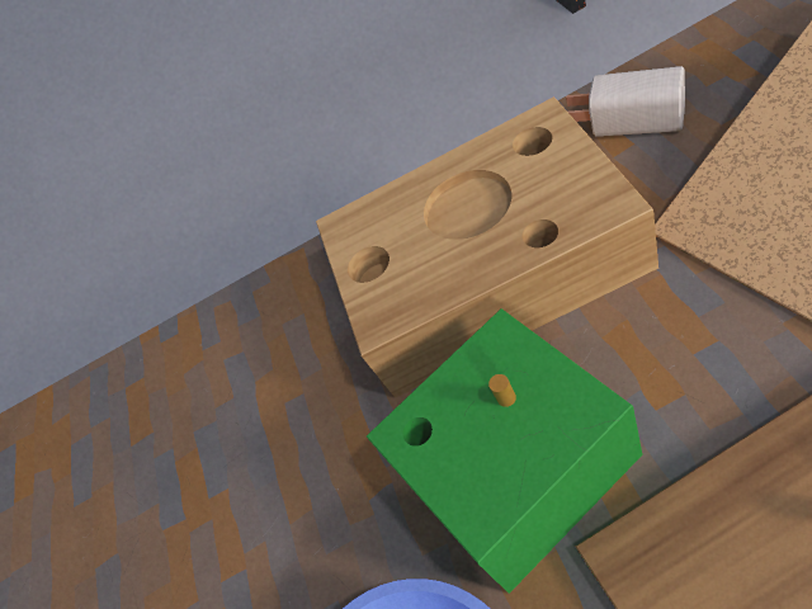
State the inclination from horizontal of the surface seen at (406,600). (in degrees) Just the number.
62
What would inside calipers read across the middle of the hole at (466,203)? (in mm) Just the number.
42
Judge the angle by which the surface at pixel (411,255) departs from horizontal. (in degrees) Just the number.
0
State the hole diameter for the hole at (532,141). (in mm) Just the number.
19
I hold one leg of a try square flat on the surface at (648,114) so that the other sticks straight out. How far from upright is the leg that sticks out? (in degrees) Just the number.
90
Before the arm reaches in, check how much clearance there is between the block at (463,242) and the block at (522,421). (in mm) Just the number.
13
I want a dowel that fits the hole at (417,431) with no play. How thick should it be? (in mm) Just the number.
12
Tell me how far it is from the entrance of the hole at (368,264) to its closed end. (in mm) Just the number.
14
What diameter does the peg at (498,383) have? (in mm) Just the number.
7
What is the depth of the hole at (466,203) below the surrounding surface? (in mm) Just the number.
6
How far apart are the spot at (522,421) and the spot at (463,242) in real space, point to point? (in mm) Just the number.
94
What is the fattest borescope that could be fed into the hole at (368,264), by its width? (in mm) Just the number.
21
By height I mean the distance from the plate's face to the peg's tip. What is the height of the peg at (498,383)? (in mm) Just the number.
12
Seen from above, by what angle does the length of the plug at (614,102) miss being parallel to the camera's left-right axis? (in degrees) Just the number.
17
